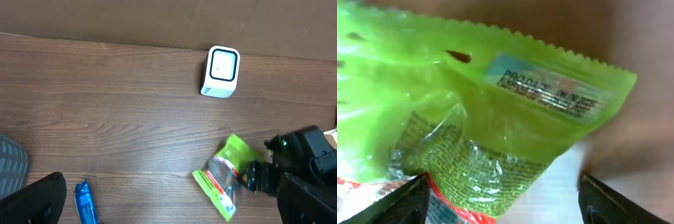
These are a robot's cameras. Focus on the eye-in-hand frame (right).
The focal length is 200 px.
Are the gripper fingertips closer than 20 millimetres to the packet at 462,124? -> No
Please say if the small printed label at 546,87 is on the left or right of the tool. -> Right
